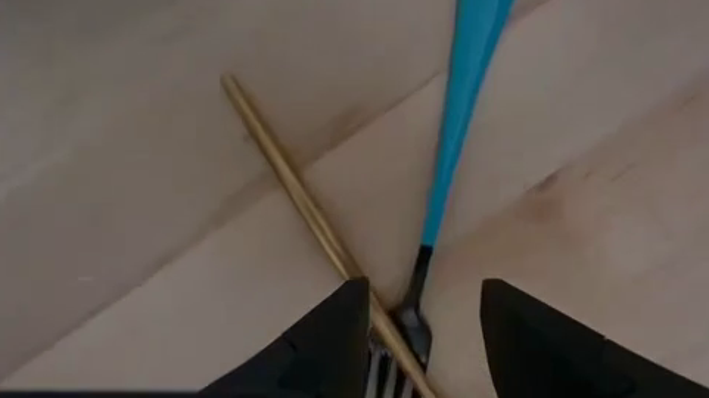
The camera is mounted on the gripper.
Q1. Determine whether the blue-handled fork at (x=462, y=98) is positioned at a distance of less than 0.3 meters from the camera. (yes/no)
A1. Yes.

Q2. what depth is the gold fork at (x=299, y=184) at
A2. Maybe 0.152 meters.

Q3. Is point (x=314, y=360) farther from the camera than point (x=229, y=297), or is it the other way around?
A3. The farther one is point (x=229, y=297).

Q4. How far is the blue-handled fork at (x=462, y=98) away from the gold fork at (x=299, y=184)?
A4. I'd say 0.057 meters.

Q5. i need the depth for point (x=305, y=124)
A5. About 0.150 meters from the camera.

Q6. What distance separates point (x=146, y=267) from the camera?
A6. 0.157 meters.

